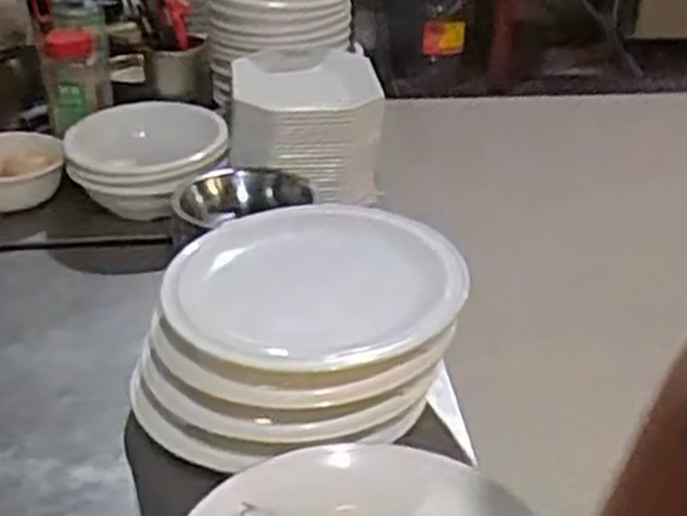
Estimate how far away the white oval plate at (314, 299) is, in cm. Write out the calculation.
Edges: (161, 283), (470, 283)
Real size ≈ 29.8 cm
Size in the image = 470 − 161 = 309 px
Focal length ≈ 970 px
Distance from the camera = focal length × real size / size in the image = 970 × 29.8 / 309 = 93.5 cm
